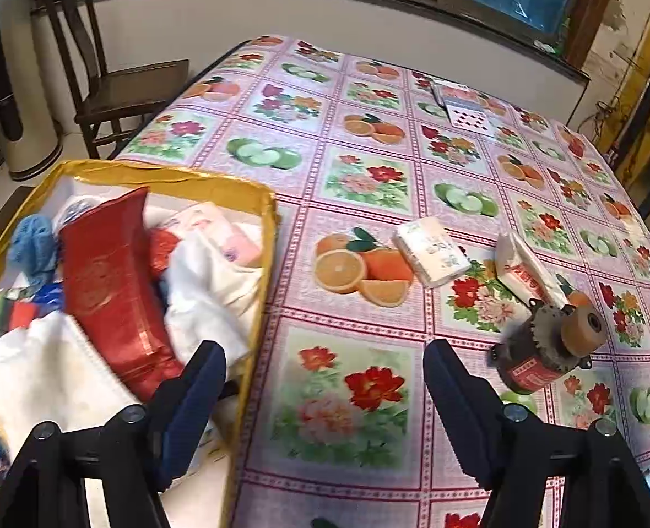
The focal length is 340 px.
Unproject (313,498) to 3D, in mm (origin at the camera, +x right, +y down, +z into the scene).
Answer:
(-7, 145, 174)

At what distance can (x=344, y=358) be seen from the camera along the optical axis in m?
0.241

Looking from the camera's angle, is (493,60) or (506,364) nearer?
(506,364)

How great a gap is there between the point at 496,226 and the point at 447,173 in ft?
0.315

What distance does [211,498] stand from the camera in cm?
15.8

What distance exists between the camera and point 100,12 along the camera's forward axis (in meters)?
1.003

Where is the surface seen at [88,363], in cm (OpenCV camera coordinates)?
(-12.3, 5.3, 14.1)

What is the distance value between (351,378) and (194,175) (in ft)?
0.693

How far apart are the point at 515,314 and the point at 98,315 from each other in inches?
13.24

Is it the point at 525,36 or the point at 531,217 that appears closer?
the point at 531,217

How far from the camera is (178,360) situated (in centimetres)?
15.5

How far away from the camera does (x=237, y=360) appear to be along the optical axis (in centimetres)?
17.3

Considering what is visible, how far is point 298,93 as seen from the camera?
0.470m

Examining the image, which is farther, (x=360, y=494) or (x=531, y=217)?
(x=531, y=217)

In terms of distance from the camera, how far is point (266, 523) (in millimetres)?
158

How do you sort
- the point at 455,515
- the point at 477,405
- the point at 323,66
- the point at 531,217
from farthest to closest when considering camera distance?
the point at 323,66
the point at 531,217
the point at 455,515
the point at 477,405

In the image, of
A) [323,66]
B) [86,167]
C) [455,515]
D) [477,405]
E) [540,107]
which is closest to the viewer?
[477,405]

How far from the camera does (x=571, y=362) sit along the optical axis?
19.8 centimetres

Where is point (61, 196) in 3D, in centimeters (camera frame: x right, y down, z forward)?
(-25.8, -6.4, 25.5)

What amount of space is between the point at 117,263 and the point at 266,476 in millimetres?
158

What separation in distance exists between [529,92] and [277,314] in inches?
60.09

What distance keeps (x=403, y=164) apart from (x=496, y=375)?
0.272m

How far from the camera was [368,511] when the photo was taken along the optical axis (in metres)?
0.172
